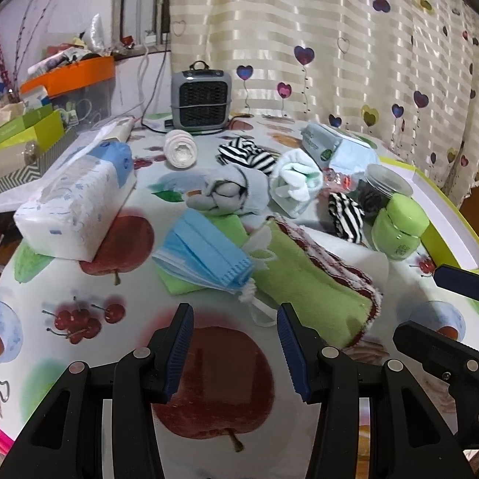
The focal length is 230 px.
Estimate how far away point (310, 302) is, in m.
0.142
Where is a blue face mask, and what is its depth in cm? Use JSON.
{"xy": [196, 253], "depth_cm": 15.3}
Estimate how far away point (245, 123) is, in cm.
47.6
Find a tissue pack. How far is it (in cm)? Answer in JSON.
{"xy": [67, 221], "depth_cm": 14.8}
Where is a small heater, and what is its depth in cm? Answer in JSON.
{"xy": [200, 92], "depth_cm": 34.7}
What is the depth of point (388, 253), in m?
0.204
